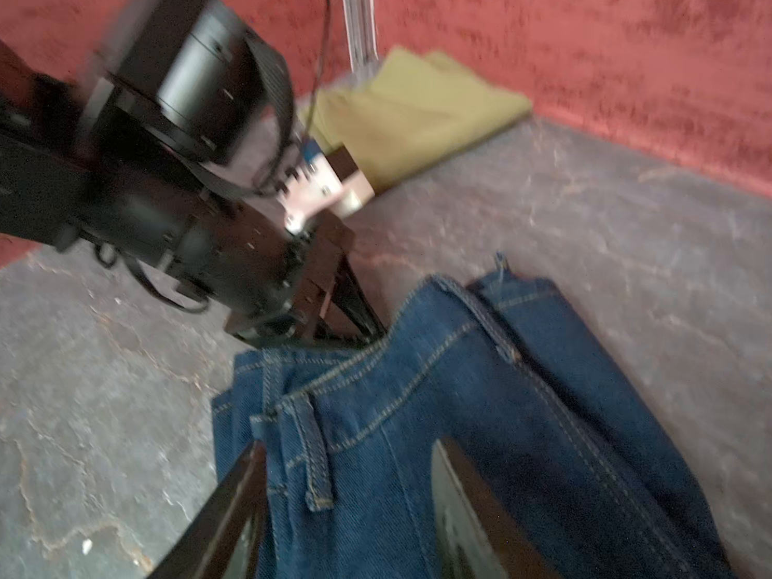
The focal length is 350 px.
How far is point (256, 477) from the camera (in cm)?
8.5
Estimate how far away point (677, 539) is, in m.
0.150
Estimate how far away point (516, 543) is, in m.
0.062
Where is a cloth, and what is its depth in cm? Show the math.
Location: (490, 368)
Edge pixels: (212, 423), (657, 423)
Apparent size = 657 - 212 = 445 px
True size ≈ 26.3 cm
Depth = focal length × true size / apparent size = 350 × 26.3 / 445 = 20.7 cm
